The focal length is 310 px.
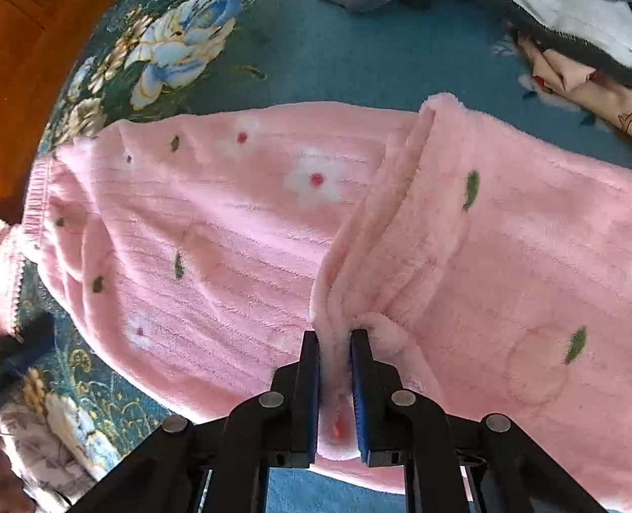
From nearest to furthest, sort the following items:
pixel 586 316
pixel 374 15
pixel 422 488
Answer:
pixel 422 488, pixel 586 316, pixel 374 15

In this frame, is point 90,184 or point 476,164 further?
point 90,184

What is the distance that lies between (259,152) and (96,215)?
168mm

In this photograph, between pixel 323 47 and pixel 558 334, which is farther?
pixel 323 47

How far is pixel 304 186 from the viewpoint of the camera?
176mm

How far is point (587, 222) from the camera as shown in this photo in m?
0.123

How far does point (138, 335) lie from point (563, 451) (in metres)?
0.292

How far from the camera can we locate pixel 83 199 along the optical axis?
0.761 feet

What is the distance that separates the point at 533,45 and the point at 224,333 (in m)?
0.314

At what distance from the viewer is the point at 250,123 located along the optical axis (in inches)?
7.58

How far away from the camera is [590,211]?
0.122m

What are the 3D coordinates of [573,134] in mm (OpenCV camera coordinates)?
(190, -92, 159)

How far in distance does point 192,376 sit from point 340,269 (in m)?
0.129

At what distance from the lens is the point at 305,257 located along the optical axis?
169 mm

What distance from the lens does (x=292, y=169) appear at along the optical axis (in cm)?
18.1

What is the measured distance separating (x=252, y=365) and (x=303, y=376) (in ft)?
0.295

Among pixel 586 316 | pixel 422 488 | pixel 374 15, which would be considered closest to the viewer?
pixel 422 488

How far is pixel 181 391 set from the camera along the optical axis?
0.179 meters

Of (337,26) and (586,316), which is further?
(337,26)

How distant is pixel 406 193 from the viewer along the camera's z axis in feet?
0.436

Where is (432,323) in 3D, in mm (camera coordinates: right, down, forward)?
(57, 33, 143)

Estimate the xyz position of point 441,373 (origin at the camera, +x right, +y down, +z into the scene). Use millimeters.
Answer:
(62, 59, 139)

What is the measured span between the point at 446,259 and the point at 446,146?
5.4 cm
